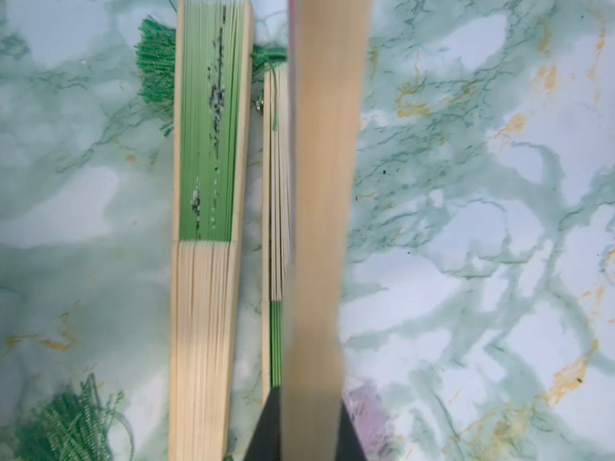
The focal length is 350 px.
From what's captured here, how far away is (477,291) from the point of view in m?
0.183

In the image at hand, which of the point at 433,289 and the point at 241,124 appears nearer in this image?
the point at 241,124

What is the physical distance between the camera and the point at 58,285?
5.95 inches

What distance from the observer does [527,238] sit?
0.189 m

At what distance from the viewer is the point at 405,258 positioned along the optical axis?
0.583 ft

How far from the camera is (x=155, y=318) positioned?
15.7 centimetres

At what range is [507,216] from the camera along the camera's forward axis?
0.619 ft

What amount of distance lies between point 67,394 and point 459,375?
176mm

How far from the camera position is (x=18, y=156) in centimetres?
15.2

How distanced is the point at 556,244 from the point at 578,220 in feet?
0.060

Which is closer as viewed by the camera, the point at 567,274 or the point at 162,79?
the point at 162,79

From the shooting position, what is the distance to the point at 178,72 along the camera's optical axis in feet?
0.484

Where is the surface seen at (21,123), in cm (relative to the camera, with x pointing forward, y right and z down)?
(15.3, -13.3, -4.6)

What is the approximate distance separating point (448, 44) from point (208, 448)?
0.218 m

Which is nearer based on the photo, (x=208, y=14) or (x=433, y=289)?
(x=208, y=14)

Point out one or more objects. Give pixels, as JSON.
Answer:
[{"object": "pale fan", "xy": [329, 170]}]

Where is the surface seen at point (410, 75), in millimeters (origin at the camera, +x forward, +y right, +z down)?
(186, 54, -77)

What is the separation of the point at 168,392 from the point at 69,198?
0.305 feet
